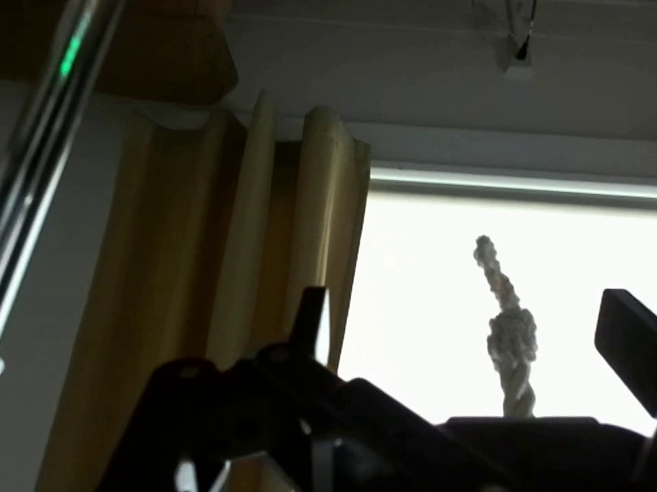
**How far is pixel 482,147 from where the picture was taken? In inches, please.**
Pixel 482,147 sits about 51in away.

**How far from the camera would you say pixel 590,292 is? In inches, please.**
Maybe 45in.

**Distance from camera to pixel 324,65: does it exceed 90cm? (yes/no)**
Yes.

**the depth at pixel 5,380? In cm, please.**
It's 118cm away.

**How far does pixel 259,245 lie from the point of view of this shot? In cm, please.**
That's 104cm.

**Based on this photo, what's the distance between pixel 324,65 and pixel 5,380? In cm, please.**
Roughly 112cm.

